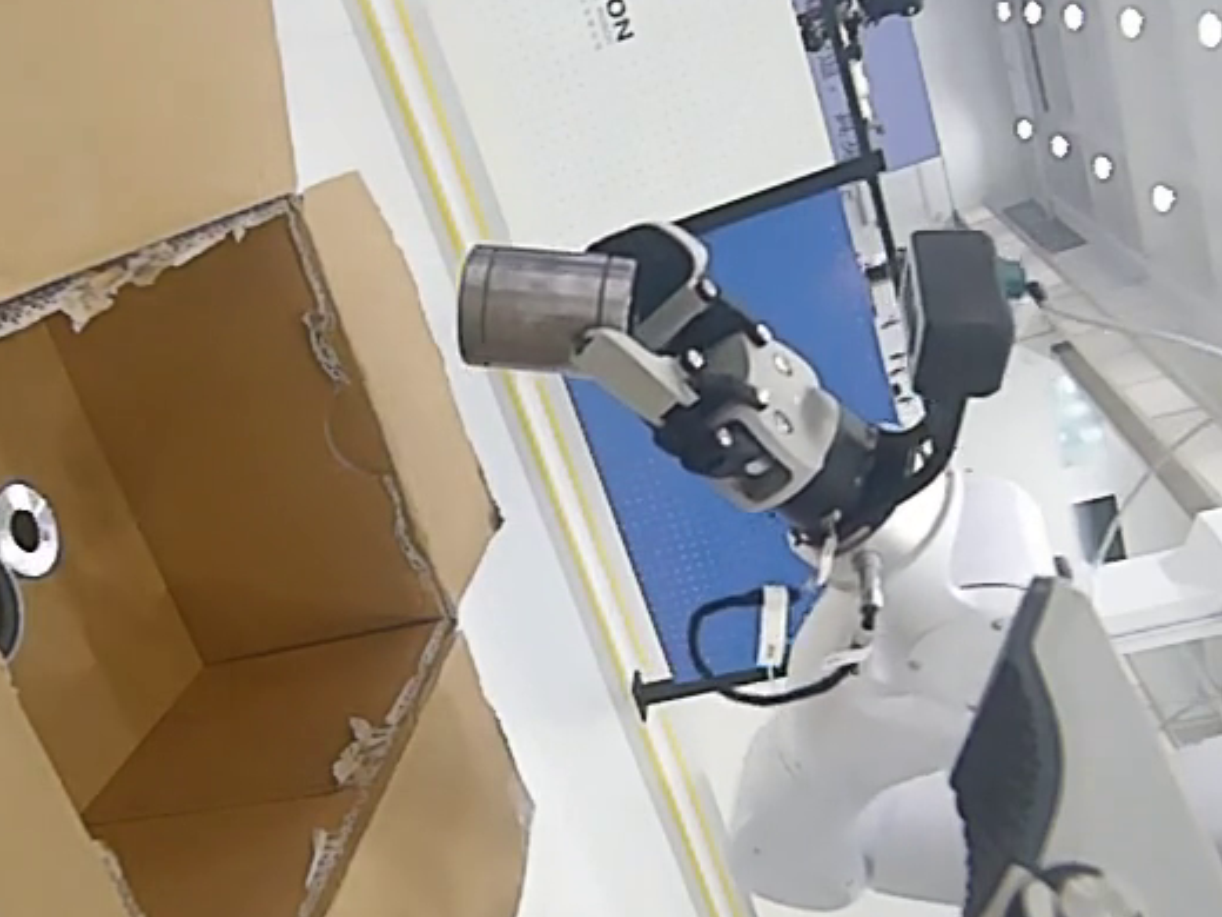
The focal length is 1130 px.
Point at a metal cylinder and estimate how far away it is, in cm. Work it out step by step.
Location: (541, 302)
Endpoints: (459, 304), (628, 318)
Apparent size = sqrt((628 - 459)^2 + (318 - 304)^2) = 170 px
Actual size: about 6.9 cm
Distance = focal length * actual size / apparent size = 1130 * 6.9 / 170 = 45.9 cm
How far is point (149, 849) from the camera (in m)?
0.47
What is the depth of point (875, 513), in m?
0.49
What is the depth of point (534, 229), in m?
3.22
